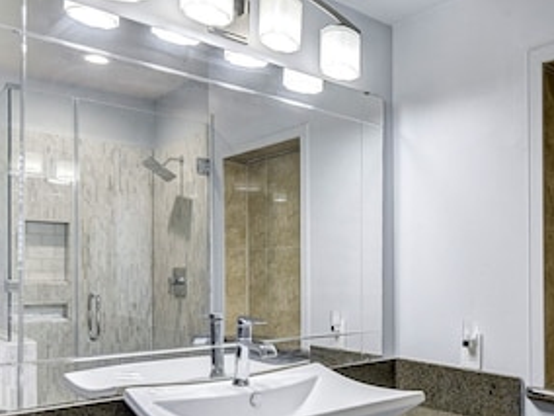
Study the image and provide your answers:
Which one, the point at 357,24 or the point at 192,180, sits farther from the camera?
the point at 357,24

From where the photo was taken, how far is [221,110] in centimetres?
171

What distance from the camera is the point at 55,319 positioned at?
1396 millimetres

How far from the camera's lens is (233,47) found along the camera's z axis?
1.74 m

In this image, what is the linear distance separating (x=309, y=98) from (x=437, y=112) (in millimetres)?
445

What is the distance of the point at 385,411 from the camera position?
133cm

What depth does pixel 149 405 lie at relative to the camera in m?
1.33

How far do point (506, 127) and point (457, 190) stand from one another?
0.25m

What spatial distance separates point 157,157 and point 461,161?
0.96 metres

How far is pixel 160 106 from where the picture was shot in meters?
1.61

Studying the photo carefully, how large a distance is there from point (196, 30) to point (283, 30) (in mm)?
274

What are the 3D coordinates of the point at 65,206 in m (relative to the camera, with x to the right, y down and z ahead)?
(-0.50, 0.00, 1.43)

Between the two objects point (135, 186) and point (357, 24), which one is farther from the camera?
point (357, 24)

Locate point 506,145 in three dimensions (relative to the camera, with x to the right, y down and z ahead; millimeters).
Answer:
(714, -192, 1725)

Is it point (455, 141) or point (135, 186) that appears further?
point (455, 141)

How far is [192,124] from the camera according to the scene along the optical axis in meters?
1.66

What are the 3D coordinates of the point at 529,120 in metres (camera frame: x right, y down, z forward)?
(0.76, -0.26, 1.67)

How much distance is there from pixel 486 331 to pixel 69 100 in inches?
53.3

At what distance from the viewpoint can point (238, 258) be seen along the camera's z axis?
1744mm

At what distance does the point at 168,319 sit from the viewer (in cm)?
156

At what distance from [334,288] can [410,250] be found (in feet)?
1.02
